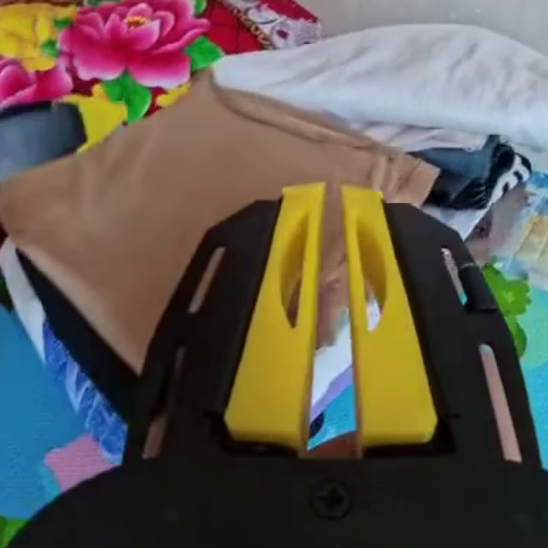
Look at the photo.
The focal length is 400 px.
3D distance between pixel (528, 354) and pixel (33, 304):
605 mm
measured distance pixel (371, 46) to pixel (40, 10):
879 mm
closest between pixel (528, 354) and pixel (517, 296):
pixel (528, 354)
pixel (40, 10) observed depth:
813 mm
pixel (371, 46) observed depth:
613 mm
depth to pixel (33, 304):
427 mm
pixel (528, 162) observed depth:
726 mm
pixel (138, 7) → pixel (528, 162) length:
1017 mm
